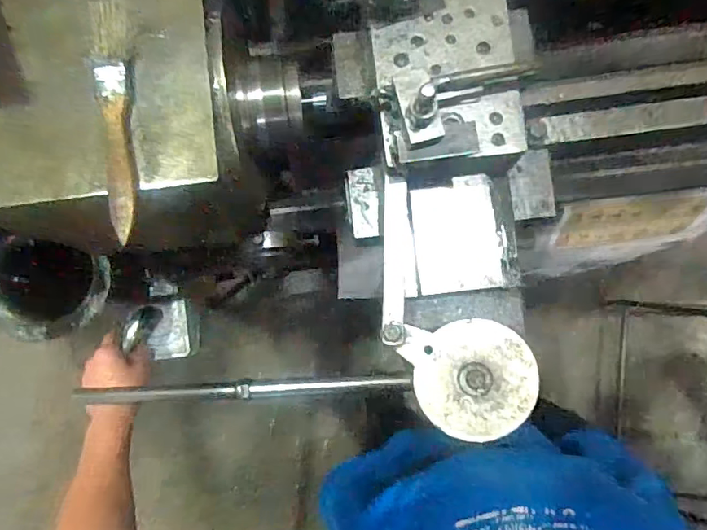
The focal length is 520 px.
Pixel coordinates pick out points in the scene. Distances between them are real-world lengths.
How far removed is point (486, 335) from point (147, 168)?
0.971ft

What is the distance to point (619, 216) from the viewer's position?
2.043 feet

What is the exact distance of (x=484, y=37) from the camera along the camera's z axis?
0.440m

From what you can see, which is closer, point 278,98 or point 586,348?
point 278,98

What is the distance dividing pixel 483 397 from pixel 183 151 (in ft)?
1.002

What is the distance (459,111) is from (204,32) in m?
0.209

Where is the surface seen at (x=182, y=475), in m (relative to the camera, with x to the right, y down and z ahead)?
(-0.445, 0.551, 1.314)

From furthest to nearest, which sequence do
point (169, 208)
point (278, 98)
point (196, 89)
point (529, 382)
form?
point (169, 208), point (529, 382), point (278, 98), point (196, 89)

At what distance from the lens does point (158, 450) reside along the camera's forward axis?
4.193 ft

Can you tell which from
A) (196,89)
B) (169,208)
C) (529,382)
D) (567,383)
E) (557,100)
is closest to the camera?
(196,89)

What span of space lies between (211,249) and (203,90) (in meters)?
0.373

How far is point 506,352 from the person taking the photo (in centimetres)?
44.1

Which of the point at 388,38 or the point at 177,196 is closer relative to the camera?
the point at 388,38

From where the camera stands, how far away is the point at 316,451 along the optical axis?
1373mm

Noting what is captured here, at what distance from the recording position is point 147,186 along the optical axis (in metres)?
0.320

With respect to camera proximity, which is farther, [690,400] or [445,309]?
[690,400]

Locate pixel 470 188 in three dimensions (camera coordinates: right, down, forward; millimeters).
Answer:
(103, -67, 468)

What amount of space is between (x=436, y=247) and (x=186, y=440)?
3.609 ft

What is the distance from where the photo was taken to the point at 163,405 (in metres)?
1.268

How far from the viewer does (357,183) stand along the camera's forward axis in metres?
0.485

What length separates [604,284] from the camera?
1.382 meters

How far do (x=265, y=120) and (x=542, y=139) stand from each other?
0.823 feet

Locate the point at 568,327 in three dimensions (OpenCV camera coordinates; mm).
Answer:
(544, 161, 1344)
